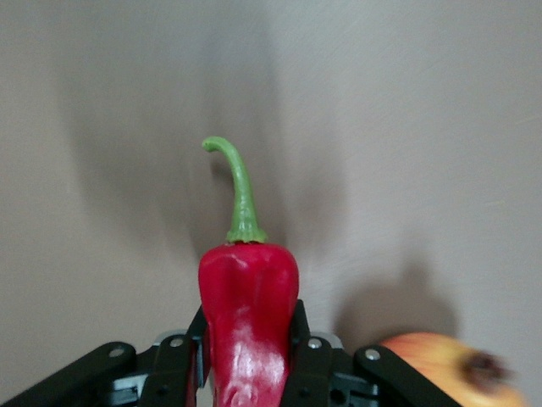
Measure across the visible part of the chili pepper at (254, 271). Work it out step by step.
Real size ≈ 3.9 cm
Opposite edges: (199, 271), (297, 271)
Size in the image = 297 - 199 = 98 px
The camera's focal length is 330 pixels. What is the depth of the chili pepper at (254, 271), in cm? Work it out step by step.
Distance from the camera = focal length · real size / size in the image = 330 · 3.9 / 98 = 13.1 cm
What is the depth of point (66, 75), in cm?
16.4
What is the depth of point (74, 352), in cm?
19.3
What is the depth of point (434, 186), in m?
0.17
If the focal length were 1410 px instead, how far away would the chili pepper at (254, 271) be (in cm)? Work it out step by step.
Distance from the camera = focal length · real size / size in the image = 1410 · 3.9 / 98 = 56.1 cm
